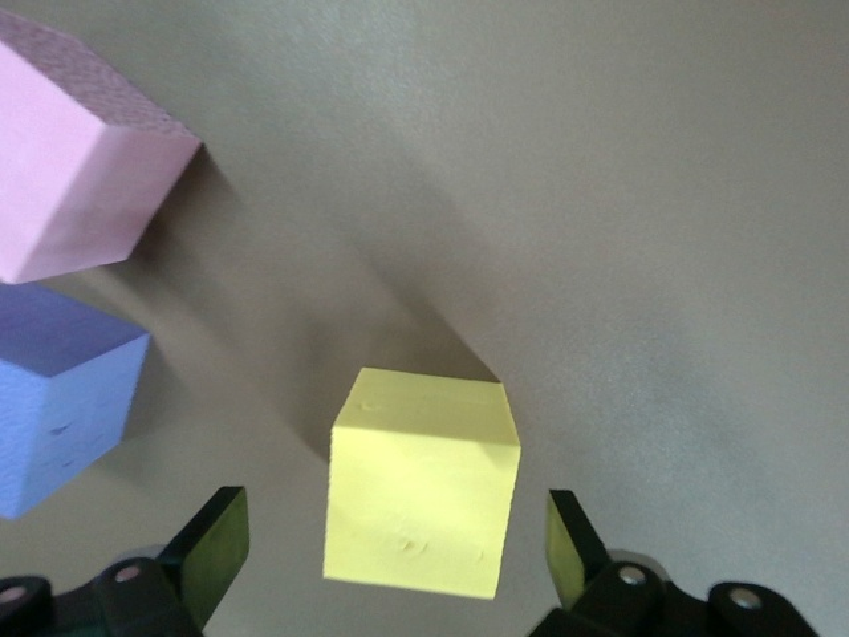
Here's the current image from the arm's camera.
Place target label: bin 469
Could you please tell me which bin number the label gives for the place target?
Bin 469
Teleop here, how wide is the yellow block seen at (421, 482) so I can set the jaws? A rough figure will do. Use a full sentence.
The span of the yellow block seen at (421, 482) from edge to edge is 6 centimeters.
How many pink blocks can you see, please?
There is one pink block.
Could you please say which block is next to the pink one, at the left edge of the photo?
The blue block is next to the pink one.
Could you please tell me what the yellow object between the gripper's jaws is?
A foam-like block
